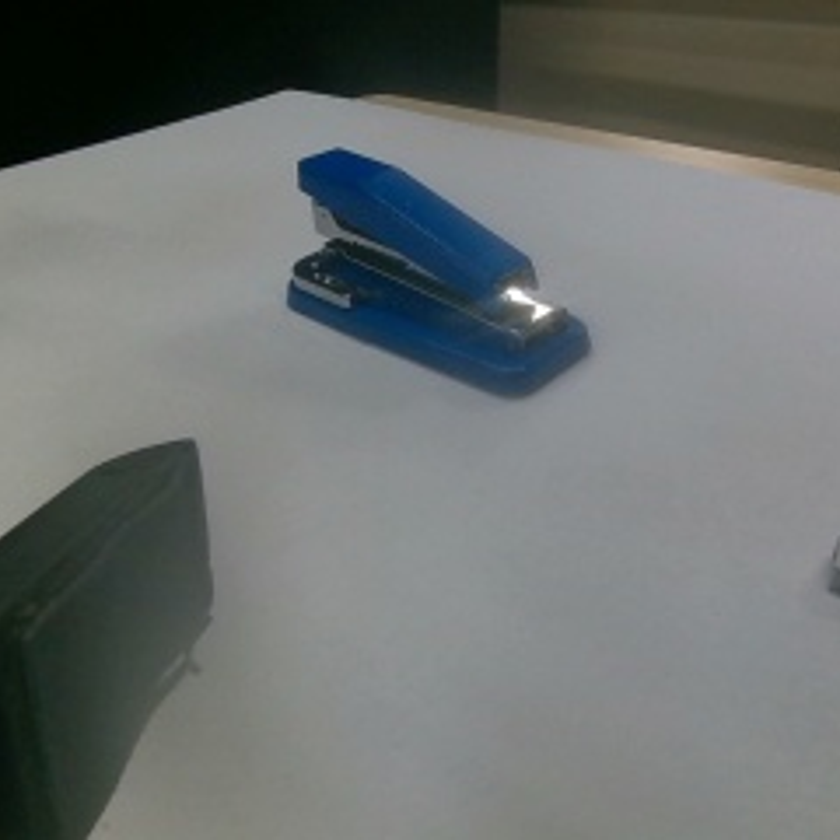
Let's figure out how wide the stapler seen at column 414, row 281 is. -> Around 56 mm, I'd say.
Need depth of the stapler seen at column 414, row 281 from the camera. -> Somewhere near 294 mm.
